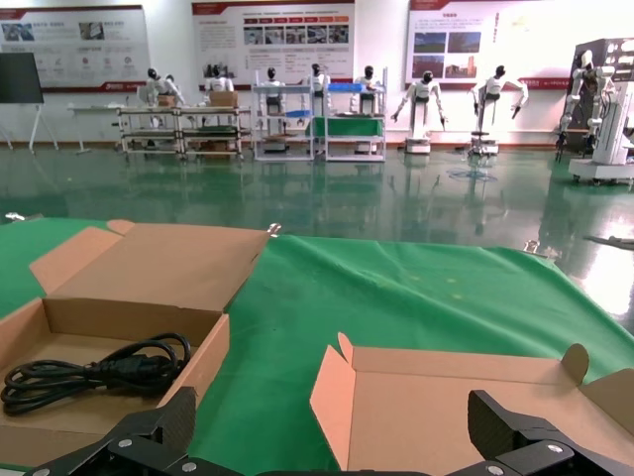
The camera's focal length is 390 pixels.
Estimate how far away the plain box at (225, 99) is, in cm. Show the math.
Physical size ≈ 38.9 cm
Edges: (209, 99), (237, 99)
Size in pixels = 237 − 209 = 28 px
Depth = focal length × physical size / size in pixels = 390 × 38.9 / 28 = 541.8 cm
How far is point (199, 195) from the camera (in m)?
3.931
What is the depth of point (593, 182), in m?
4.415
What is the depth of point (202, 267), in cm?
54.2
